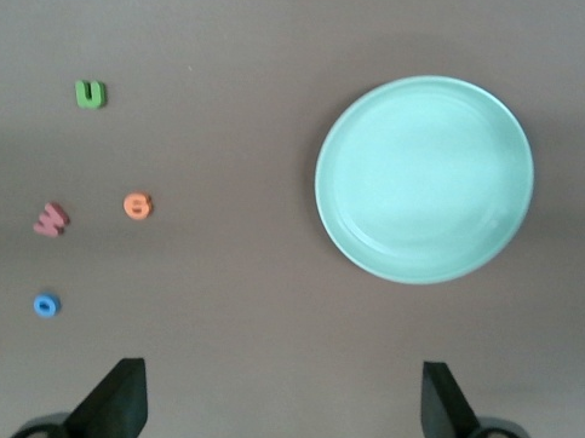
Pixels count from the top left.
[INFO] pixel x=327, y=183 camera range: 17.3 inches
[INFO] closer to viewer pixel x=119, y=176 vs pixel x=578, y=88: pixel x=578, y=88
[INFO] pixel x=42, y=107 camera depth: 18.0 inches
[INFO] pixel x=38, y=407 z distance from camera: 23.4 inches
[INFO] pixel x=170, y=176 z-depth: 18.5 inches
